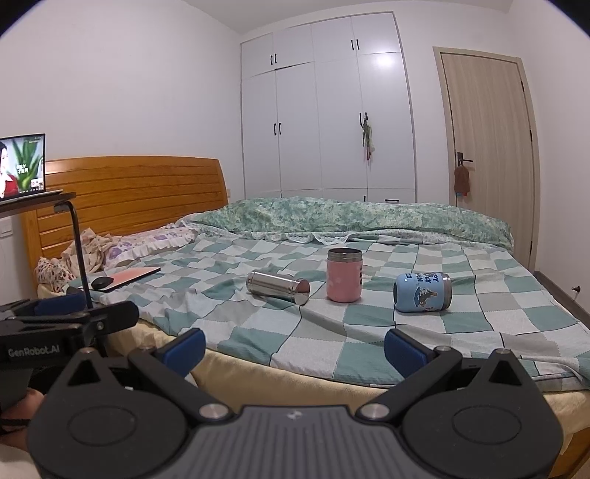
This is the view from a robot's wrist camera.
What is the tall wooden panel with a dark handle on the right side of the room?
It is a door to the room.

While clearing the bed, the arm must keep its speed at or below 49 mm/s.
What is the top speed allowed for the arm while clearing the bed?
The arm may move at up to 49 mm/s.

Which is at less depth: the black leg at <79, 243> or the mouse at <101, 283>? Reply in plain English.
Looks like the black leg.

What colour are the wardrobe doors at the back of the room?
White

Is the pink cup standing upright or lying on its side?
The pink cup is standing upright.

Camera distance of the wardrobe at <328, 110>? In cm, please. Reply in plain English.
Estimated at 226.0 centimeters.

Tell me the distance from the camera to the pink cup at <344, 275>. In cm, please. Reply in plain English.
Its depth is about 59.8 centimeters.

